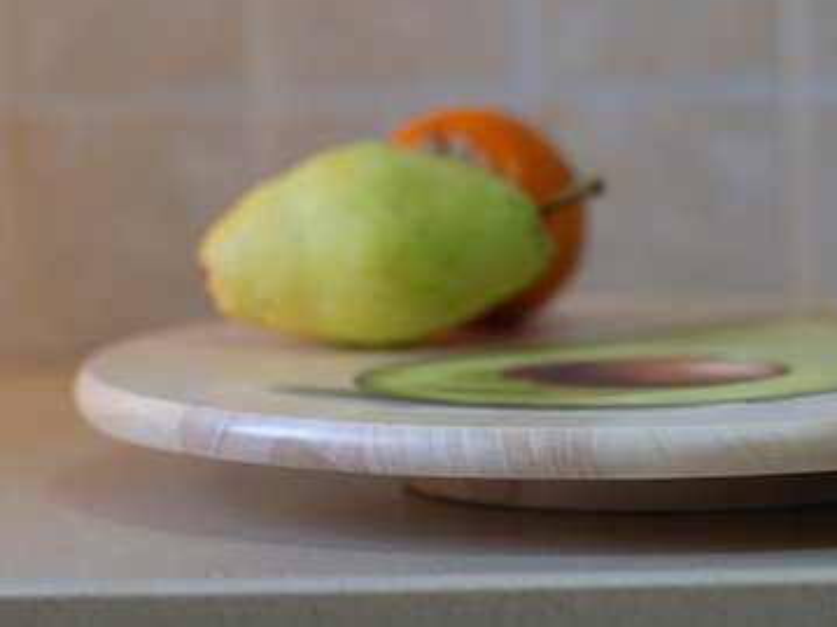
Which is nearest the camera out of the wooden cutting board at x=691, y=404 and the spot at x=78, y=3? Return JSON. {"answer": "wooden cutting board at x=691, y=404"}
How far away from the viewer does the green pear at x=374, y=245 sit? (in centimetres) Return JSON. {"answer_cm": 80.4}
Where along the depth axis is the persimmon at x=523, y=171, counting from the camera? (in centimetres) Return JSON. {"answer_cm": 88.3}
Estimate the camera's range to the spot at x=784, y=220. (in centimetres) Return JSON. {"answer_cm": 111.9}
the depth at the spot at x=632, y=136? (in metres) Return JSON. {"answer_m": 1.116}
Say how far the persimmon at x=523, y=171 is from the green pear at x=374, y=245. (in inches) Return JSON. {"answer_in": 3.6}
